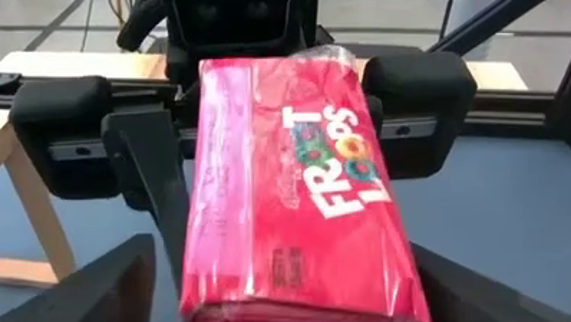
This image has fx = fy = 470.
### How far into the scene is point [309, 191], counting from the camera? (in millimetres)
86

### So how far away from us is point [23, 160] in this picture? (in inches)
11.4

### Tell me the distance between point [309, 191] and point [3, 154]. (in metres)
0.253

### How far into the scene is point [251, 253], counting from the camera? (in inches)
3.0

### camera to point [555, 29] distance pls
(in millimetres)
2861

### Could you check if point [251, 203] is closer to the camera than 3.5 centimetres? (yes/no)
No.

